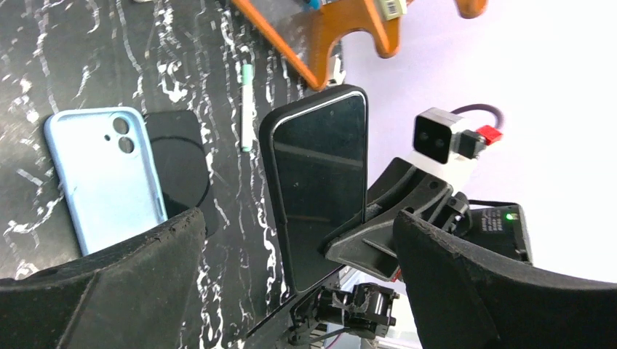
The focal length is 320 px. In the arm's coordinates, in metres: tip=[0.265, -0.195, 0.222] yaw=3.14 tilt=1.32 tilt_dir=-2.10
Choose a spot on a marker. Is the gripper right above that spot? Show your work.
Marker: pixel (247, 131)
Where the gripper would land: (65, 213)
Gap right in the picture ~ 0.214 m
Gap up in the picture ~ 0.115 m
Picture right, in the arm's axes = (cos(yaw), sin(yaw)) = (cos(3.14), sin(3.14)) = (-1.000, 0.002)
Picture up, in the arm's axes = (-sin(yaw), cos(yaw)) = (-0.002, -1.000)
Move = gap right * picture right + gap up * picture up = 0.214 * (-1.000, 0.002) + 0.115 * (-0.002, -1.000) = (-0.214, -0.115) m
Target = tip + move = (0.265, -0.195) + (-0.214, -0.115) = (0.051, -0.310) m
Distance to move = sqrt((-0.214)**2 + (-0.115)**2) = 0.243 m
Lined up (within 0.02 m)? 0.243 >= 0.02, so no
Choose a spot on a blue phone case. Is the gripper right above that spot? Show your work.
Blue phone case: pixel (108, 176)
Where the gripper would land: (65, 213)
Gap right in the picture ~ 0.029 m
Gap up in the picture ~ 0.033 m
Picture right, in the arm's axes = (cos(yaw), sin(yaw)) = (cos(3.14), sin(3.14)) = (-1.000, 0.002)
Picture up, in the arm's axes = (-sin(yaw), cos(yaw)) = (-0.002, -1.000)
Move = gap right * picture right + gap up * picture up = 0.029 * (-1.000, 0.002) + 0.033 * (-0.002, -1.000) = (-0.029, -0.033) m
Target = tip + move = (0.265, -0.195) + (-0.029, -0.033) = (0.236, -0.228) m
Distance to move = sqrt((-0.029)**2 + (-0.033)**2) = 0.044 m
Lined up (within 0.02 m)? 0.044 >= 0.02, so no
